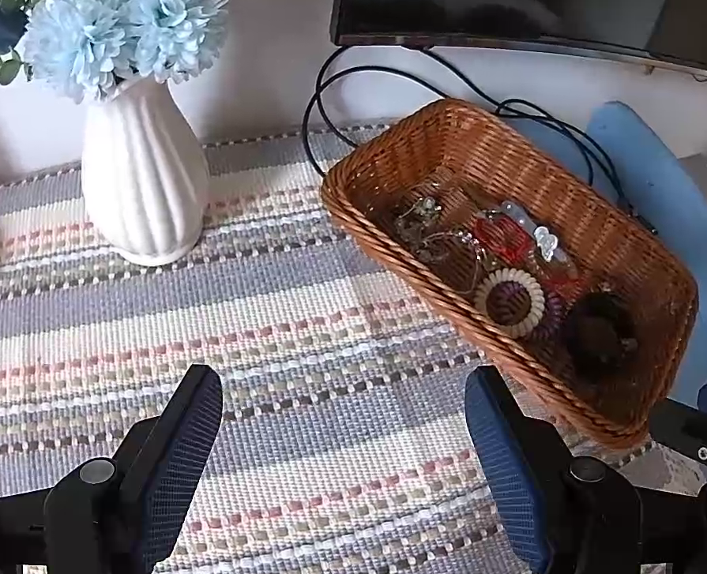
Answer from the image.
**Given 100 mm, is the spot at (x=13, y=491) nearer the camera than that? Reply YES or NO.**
NO

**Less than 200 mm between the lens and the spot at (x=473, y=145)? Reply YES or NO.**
NO

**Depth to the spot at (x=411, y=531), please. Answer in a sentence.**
Measured from the camera, the spot at (x=411, y=531) is 285 mm away.

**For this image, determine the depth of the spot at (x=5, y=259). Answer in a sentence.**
The range from the camera to the spot at (x=5, y=259) is 336 mm.

